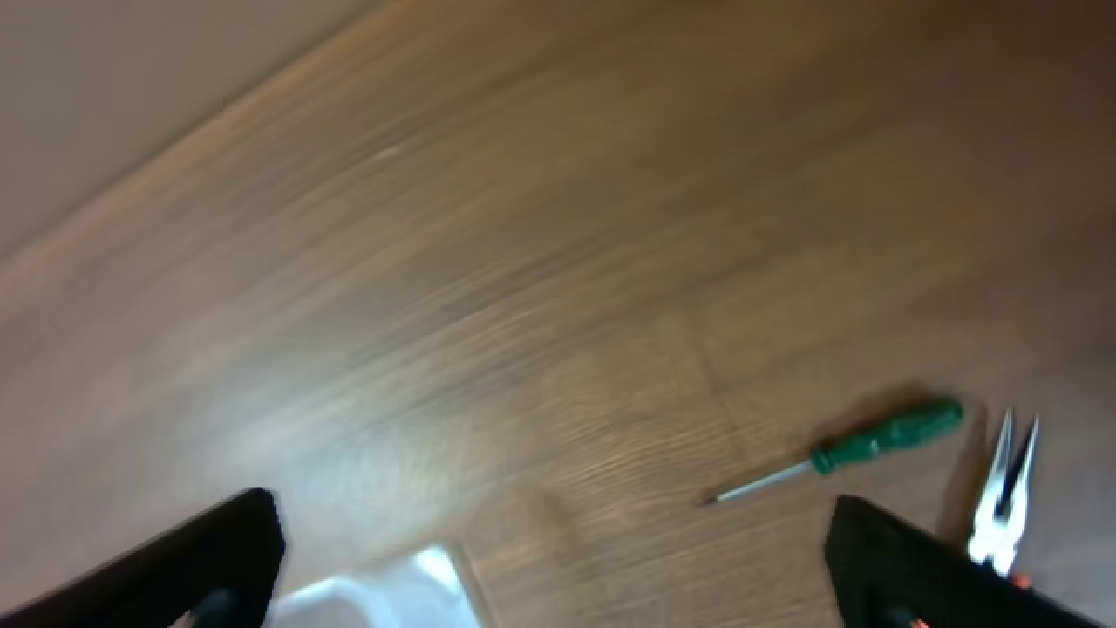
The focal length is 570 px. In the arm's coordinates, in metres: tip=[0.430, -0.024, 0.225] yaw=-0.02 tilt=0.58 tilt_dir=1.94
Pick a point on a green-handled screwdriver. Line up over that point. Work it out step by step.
Green-handled screwdriver: pixel (925, 421)
Where the gripper would land: (656, 417)
Gap right in the image ≈ 0.131 m
Gap up in the image ≈ 0.002 m
Image right, in the arm's axes = (cos(yaw), sin(yaw)) = (cos(-0.02), sin(-0.02)) = (1.000, -0.020)
Image up, in the arm's axes = (-sin(yaw), cos(yaw)) = (0.020, 1.000)
Move = gap right × image right + gap up × image up = 0.131 × (1.000, -0.020) + 0.002 × (0.020, 1.000) = (0.131, -0.001) m
Goal = tip + move = (0.430, -0.024) + (0.131, -0.001) = (0.561, -0.025) m
Length of the move = √(0.131² + (-0.001)²) = 0.131 m
Lined up to begin with (within 0.02 m)? 0.131 ≥ 0.02, so no
